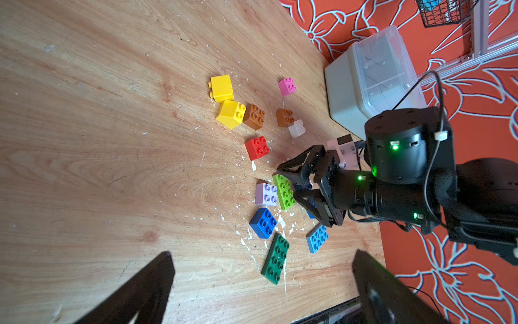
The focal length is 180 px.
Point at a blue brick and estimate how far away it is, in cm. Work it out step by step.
Position in the image: (263, 223)
Edges: (254, 216), (273, 229)
Apparent size = sqrt((273 - 254)^2 + (229 - 216)^2) = 23 px
Physical size: about 3.7 cm
Distance from the camera = focal length * physical size / apparent size = 180 * 3.7 / 23 = 29.0 cm
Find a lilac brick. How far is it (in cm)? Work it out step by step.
Position in the image: (265, 190)
Edges: (265, 204), (267, 184)
Apparent size = sqrt((267 - 265)^2 + (204 - 184)^2) = 20 px
Physical size: about 3.2 cm
Distance from the camera = focal length * physical size / apparent size = 180 * 3.2 / 20 = 28.8 cm
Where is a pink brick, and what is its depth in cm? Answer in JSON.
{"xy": [286, 85], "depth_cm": 41.6}
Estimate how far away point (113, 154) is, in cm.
19.0
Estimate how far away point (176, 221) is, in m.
0.216
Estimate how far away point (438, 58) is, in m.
0.670
